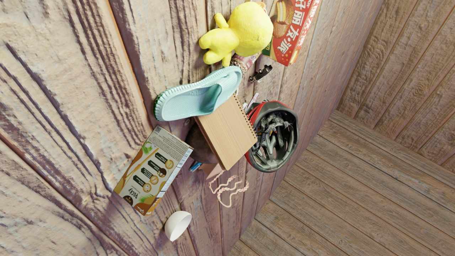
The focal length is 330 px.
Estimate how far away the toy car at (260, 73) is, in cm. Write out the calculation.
Edges: (249, 81), (271, 65)
True span ≈ 9.0 cm
Apparent span = √((271 - 249)² + (81 - 65)²) = 27 px
Depth = focal length × true span / apparent span = 330 × 9.0 / 27 = 110.0 cm
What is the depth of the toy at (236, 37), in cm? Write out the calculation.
Edges: (200, 47), (270, 19)
True span ≈ 17.9 cm
Apparent span = √((270 - 200)² + (47 - 19)²) = 75 px
Depth = focal length × true span / apparent span = 330 × 17.9 / 75 = 78.8 cm
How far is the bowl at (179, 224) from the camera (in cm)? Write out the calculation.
Edges: (189, 213), (168, 239)
True span ≈ 12.1 cm
Apparent span = √((189 - 168)² + (239 - 213)²) = 33 px
Depth = focal length × true span / apparent span = 330 × 12.1 / 33 = 121.0 cm
